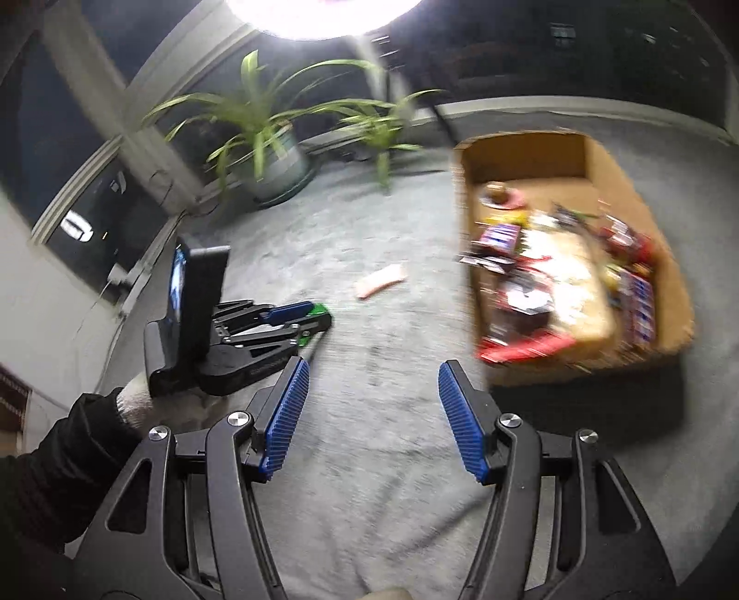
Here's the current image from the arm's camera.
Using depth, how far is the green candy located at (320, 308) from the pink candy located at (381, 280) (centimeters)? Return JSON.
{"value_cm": 7.0}
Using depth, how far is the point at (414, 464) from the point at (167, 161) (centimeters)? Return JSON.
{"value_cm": 97.6}
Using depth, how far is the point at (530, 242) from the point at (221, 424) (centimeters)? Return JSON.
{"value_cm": 23.2}
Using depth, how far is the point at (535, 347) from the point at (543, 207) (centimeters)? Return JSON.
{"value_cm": 20.3}
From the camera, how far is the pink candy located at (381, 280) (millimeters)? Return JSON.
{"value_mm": 294}
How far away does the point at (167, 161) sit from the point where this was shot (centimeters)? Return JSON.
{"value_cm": 65.1}
